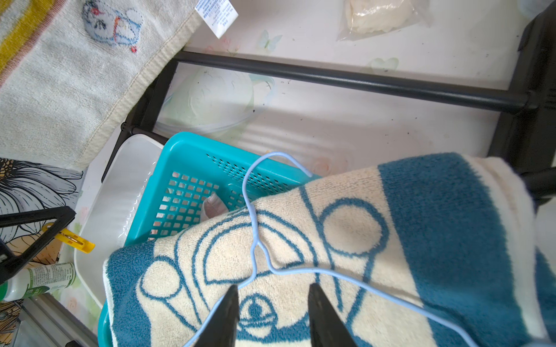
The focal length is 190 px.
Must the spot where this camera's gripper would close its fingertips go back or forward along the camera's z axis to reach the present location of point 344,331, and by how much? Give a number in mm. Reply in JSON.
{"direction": "back", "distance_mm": 30}

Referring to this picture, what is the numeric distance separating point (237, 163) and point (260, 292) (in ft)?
0.392

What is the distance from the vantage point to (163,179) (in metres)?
0.242

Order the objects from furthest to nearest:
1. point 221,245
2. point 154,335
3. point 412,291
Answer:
point 154,335 > point 221,245 > point 412,291

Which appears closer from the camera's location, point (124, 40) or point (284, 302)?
point (284, 302)

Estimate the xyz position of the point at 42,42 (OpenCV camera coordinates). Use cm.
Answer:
(-19.5, -11.1, 16.5)

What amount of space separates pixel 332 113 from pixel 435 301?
22.9 centimetres

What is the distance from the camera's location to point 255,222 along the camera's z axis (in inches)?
6.92

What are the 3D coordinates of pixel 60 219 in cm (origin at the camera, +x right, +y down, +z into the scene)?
(-26.4, 4.3, 24.1)

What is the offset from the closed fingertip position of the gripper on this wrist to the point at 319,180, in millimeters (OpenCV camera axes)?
(36, -51, 59)

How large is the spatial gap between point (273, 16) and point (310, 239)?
1.215 ft

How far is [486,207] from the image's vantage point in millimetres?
101

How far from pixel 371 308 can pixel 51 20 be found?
0.331 metres

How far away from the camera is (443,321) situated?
0.123 meters

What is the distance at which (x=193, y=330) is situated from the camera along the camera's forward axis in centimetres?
20.2

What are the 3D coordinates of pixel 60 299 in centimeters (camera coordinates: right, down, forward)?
(-46.1, 23.9, 42.1)

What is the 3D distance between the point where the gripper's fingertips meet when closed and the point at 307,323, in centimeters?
8.5

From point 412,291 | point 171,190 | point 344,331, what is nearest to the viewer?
point 344,331

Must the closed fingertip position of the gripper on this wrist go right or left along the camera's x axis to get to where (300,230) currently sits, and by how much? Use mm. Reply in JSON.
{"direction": "right", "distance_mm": 22}

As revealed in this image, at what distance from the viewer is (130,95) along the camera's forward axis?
0.771ft

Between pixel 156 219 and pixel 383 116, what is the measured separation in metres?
0.322

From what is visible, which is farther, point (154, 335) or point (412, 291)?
point (154, 335)

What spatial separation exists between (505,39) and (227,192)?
0.397m

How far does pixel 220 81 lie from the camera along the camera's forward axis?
1.199 feet

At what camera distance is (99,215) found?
34.1cm

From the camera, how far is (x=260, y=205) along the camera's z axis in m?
0.180

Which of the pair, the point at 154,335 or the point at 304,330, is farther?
the point at 154,335
